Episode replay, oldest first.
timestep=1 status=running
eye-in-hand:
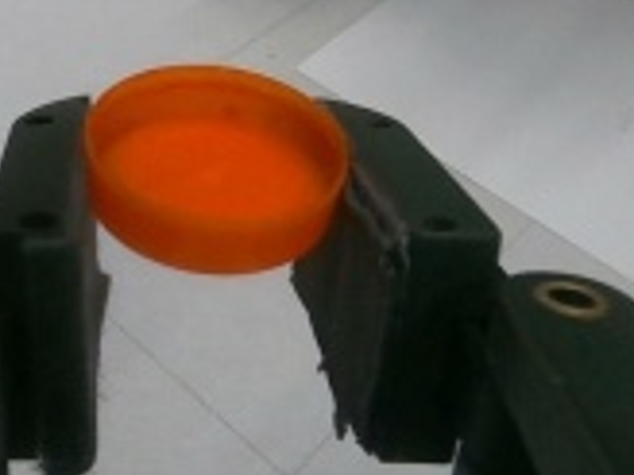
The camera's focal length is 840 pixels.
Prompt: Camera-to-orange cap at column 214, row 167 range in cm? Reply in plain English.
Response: Relative to the camera, the orange cap at column 214, row 167 sits at a depth of 11cm.

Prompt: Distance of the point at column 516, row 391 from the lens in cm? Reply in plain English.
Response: The point at column 516, row 391 is at a depth of 8cm.

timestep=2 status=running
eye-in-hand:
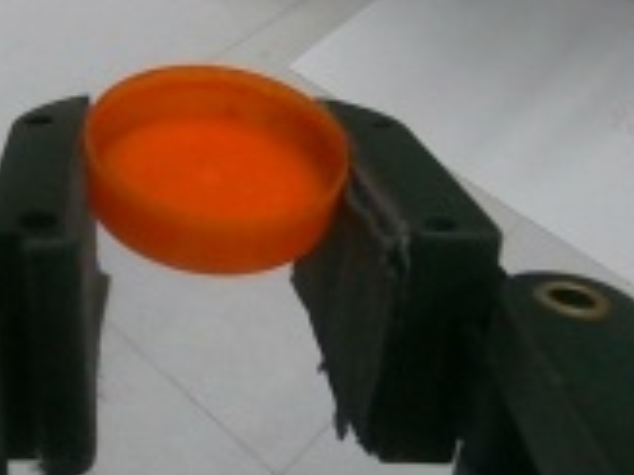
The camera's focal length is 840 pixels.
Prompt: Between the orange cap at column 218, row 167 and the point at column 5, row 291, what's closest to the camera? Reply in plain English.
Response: Measured from the camera, the closer of the orange cap at column 218, row 167 and the point at column 5, row 291 is the point at column 5, row 291.

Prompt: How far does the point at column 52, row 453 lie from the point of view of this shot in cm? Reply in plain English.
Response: Along the camera's viewing axis, the point at column 52, row 453 is 9cm out.

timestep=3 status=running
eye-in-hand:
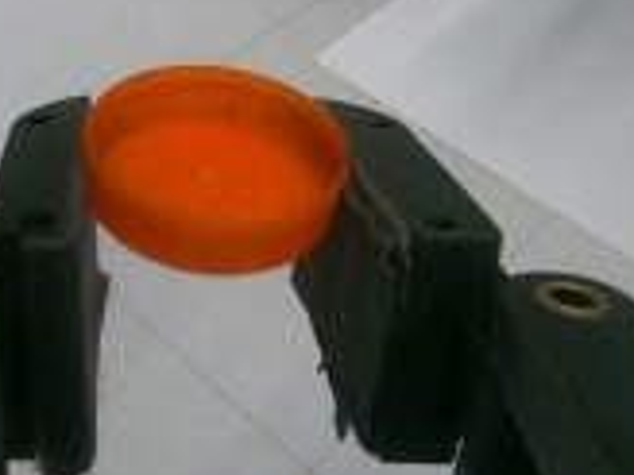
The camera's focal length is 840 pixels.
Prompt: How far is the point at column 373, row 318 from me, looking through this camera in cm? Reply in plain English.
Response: The depth of the point at column 373, row 318 is 10cm.

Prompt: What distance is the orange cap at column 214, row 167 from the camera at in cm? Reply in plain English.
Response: Along the camera's viewing axis, the orange cap at column 214, row 167 is 11cm out.

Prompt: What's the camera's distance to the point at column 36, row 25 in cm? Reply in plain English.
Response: The camera depth at the point at column 36, row 25 is 23cm.

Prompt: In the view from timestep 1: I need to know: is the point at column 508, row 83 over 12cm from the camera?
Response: Yes.

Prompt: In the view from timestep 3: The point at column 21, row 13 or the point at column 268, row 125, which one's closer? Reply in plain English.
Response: Of the point at column 268, row 125 and the point at column 21, row 13, the lower depth value goes to the point at column 268, row 125.

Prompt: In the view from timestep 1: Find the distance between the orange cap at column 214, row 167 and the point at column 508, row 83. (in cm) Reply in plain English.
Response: The straight-line distance between the orange cap at column 214, row 167 and the point at column 508, row 83 is 17cm.

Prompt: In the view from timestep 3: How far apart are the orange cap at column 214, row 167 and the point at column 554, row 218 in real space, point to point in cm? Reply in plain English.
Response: The distance from the orange cap at column 214, row 167 to the point at column 554, row 218 is 13cm.

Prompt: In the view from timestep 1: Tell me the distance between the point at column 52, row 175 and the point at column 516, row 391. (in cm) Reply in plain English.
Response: distance from the point at column 52, row 175 to the point at column 516, row 391 is roughly 5cm

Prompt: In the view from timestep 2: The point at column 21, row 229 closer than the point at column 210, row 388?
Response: Yes.

